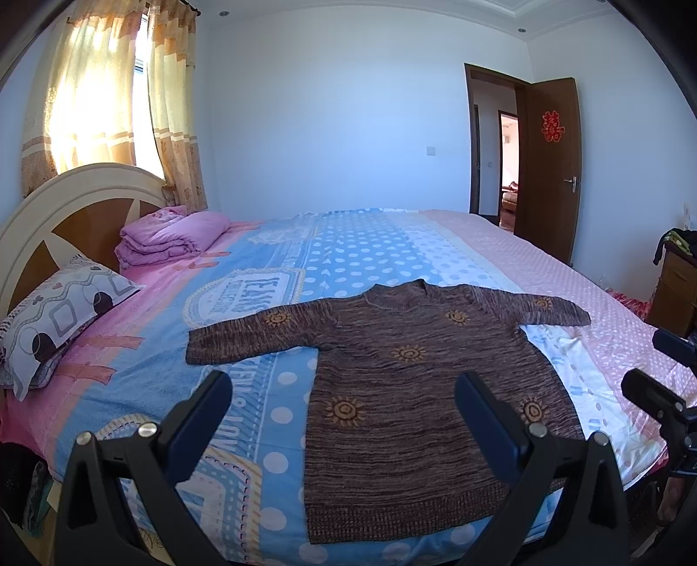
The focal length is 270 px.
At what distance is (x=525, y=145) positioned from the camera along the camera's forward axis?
2.05 meters

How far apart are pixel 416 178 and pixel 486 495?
2513mm

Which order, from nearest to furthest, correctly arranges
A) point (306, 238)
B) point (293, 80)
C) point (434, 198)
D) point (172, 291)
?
point (172, 291), point (306, 238), point (293, 80), point (434, 198)

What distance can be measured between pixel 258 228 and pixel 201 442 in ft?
4.52

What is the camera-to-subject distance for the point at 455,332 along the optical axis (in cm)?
45.0

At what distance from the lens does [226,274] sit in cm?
77.8

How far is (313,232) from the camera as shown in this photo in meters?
1.14

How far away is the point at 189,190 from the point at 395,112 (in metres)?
1.86

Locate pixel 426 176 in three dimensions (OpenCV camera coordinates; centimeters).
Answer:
(81.9, -113.0, 224.9)

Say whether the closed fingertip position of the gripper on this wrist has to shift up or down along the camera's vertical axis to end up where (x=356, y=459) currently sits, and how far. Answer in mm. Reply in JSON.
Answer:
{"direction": "down", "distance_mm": 154}

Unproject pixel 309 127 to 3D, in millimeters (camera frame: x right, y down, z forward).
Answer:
(-279, -1508, 2029)

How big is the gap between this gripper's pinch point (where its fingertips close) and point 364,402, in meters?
0.24

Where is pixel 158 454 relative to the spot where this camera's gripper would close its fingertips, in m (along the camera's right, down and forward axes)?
(-0.056, 0.014, -0.074)

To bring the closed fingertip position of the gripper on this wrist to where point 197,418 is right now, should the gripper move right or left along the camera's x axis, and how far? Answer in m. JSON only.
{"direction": "left", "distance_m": 0.050}

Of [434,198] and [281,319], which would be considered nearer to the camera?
[281,319]

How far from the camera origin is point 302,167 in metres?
2.20

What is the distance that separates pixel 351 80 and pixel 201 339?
245.8 centimetres

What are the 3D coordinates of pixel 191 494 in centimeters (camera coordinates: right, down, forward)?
(-17.3, 23.2, 20.8)

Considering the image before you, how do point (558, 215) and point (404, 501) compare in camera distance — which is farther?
point (558, 215)

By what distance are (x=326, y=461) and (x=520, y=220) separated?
329.3 cm

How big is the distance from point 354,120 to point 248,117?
980 millimetres

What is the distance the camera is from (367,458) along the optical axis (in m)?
0.27

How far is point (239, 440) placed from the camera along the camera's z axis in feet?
0.94

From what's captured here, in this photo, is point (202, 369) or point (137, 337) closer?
point (202, 369)

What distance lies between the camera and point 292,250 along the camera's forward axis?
3.066ft

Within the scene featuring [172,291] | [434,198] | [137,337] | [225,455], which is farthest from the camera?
[434,198]

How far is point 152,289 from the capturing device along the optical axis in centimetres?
69.5
